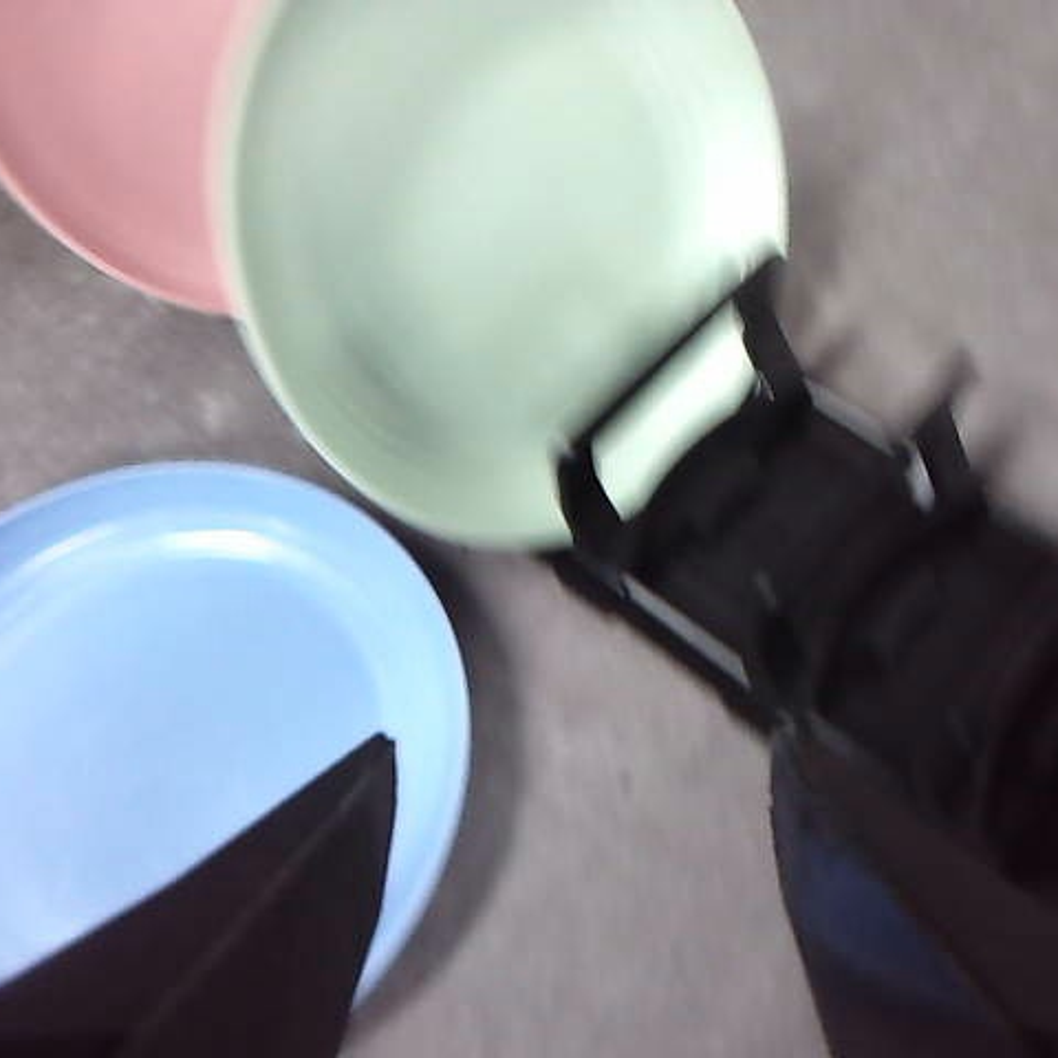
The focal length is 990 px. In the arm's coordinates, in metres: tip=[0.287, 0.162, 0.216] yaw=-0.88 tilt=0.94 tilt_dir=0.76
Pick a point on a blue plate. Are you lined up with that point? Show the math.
Blue plate: pixel (148, 706)
Where the gripper would land if lowered vertically: (638, 986)
Offset right in the picture ≈ -0.152 m
Offset up in the picture ≈ 0.079 m
Picture right, in the arm's axes = (cos(yaw), sin(yaw)) = (cos(-0.88), sin(-0.88)) = (0.637, -0.771)
Picture up, in the arm's axes = (-sin(yaw), cos(yaw)) = (0.771, 0.637)
Move = offset right * picture right + offset up * picture up = -0.152 * (0.637, -0.771) + 0.079 * (0.771, 0.637) = (-0.036, 0.168) m
New position = tip + move = (0.287, 0.162) + (-0.036, 0.168) = (0.251, 0.330) m
Distance to move = sqrt((-0.036)^2 + 0.168^2) = 0.172 m
Lined up (within 0.02 m)? 0.172 >= 0.02, so no
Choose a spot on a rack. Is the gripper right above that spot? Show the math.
Rack: pixel (895, 598)
Where the gripper would land if lowered vertically: (638, 986)
Offset right in the picture ≈ 0.086 m
Offset up in the picture ≈ 0.112 m
Picture right, in the arm's axes = (cos(yaw), sin(yaw)) = (cos(-0.88), sin(-0.88)) = (0.637, -0.771)
Picture up, in the arm's axes = (-sin(yaw), cos(yaw)) = (0.771, 0.637)
Move = offset right * picture right + offset up * picture up = 0.086 * (0.637, -0.771) + 0.112 * (0.771, 0.637) = (0.141, 0.005) m
New position = tip + move = (0.287, 0.162) + (0.141, 0.005) = (0.428, 0.167) m
Distance to move = sqrt(0.141^2 + 0.005^2) = 0.141 m
Lined up (within 0.02 m)? 0.141 >= 0.02, so no
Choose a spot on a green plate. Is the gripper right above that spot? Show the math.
Green plate: pixel (501, 245)
Where the gripper would land if lowered vertically: (638, 986)
Offset right in the picture ≈ -0.035 m
Offset up in the picture ≈ 0.202 m
Picture right, in the arm's axes = (cos(yaw), sin(yaw)) = (cos(-0.88), sin(-0.88)) = (0.637, -0.771)
Picture up, in the arm's axes = (-sin(yaw), cos(yaw)) = (0.771, 0.637)
Move = offset right * picture right + offset up * picture up = -0.035 * (0.637, -0.771) + 0.202 * (0.771, 0.637) = (0.133, 0.156) m
New position = tip + move = (0.287, 0.162) + (0.133, 0.156) = (0.420, 0.318) m
Distance to move = sqrt(0.133^2 + 0.156^2) = 0.205 m
Lined up (within 0.02 m)? 0.205 >= 0.02, so no
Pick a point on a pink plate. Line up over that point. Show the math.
Pink plate: pixel (69, 133)
Where the gripper would land if lowered vertically: (638, 986)
Offset right in the picture ≈ -0.177 m
Offset up in the picture ≈ 0.241 m
Picture right, in the arm's axes = (cos(yaw), sin(yaw)) = (cos(-0.88), sin(-0.88)) = (0.637, -0.771)
Picture up, in the arm's axes = (-sin(yaw), cos(yaw)) = (0.771, 0.637)
Move = offset right * picture right + offset up * picture up = -0.177 * (0.637, -0.771) + 0.241 * (0.771, 0.637) = (0.073, 0.290) m
New position = tip + move = (0.287, 0.162) + (0.073, 0.290) = (0.360, 0.452) m
Distance to move = sqrt(0.073^2 + 0.290^2) = 0.299 m
Lined up before the move (within 0.02 m)? 0.299 >= 0.02, so no
